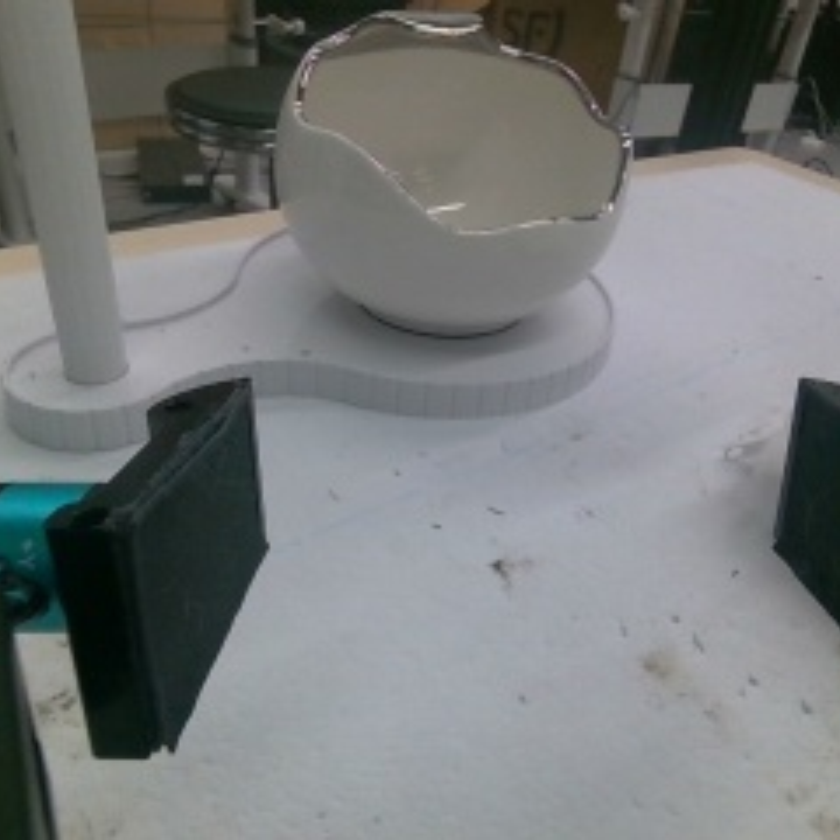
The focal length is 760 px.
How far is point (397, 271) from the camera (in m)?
0.267
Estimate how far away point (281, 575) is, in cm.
21.3
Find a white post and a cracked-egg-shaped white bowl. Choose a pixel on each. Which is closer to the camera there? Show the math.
White post: at (36, 33), depth ≈ 19.7 cm
Cracked-egg-shaped white bowl: at (453, 152), depth ≈ 34.4 cm
Depths: 19.7 < 34.4
Closer to the camera: white post
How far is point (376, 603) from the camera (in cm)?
20.9
